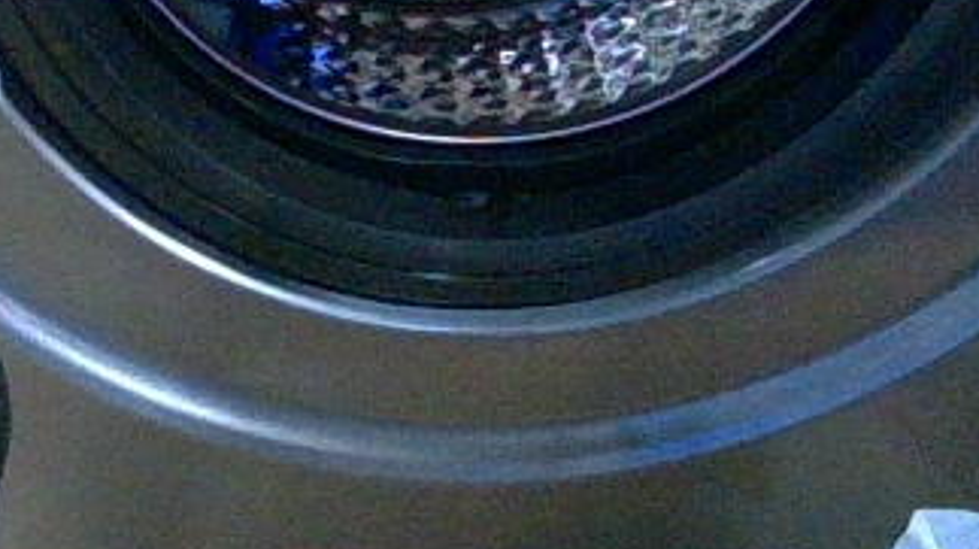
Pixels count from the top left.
State the gripper-frame displacement from the fingertips to the machine at pixel (316, 483). Answer in millimetres. No need to be exact.
=> 35 mm to the left / 315 mm down / 308 mm forward.
